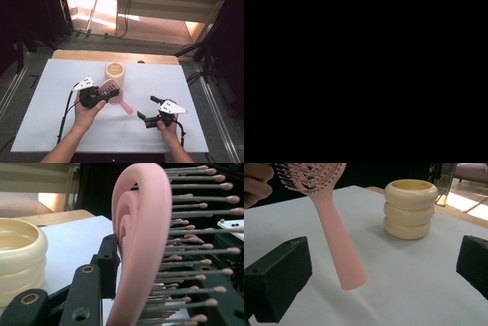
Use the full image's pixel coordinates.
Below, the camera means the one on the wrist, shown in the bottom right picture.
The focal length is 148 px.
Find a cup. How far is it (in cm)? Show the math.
Pixel: (410, 209)
Endpoints: (383, 208), (433, 210)
Size in pixels = √((433 − 383)² + (210 − 208)²) = 50 px
True size ≈ 9.5 cm
Distance from the camera = focal length × true size / size in pixels = 148 × 9.5 / 50 = 28.1 cm
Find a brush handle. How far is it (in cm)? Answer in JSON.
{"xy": [340, 251], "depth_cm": 16.1}
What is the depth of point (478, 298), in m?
0.194
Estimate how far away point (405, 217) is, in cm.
27.1
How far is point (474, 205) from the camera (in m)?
2.320
